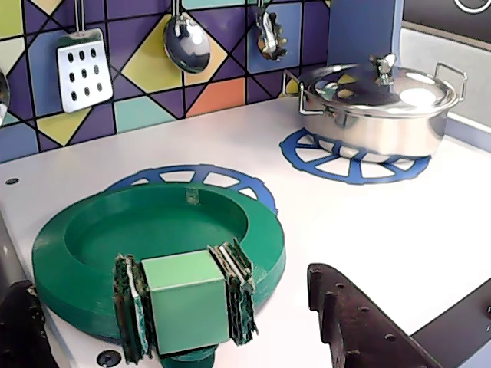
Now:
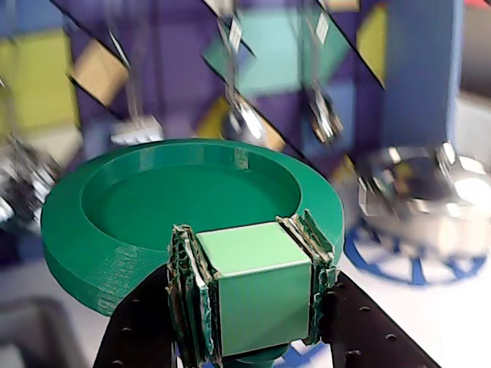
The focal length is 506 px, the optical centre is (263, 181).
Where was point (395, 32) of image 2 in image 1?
out of view
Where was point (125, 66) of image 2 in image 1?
out of view
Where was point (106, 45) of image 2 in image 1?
out of view
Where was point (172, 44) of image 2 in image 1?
out of view
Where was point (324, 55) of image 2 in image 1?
out of view
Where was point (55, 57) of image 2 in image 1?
out of view
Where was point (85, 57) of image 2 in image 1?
out of view
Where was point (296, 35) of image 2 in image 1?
out of view
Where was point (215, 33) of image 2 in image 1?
out of view
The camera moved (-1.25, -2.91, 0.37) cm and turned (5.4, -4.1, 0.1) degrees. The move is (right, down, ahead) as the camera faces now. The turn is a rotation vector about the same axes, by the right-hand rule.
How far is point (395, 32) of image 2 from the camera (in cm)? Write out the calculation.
Same point in image 1: out of view, so can't triangulate
Depth by eye ≈ 42.5 cm
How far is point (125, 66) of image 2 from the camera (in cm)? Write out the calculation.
Same point in image 1: out of view, so can't triangulate
Depth by eye ≈ 36.0 cm
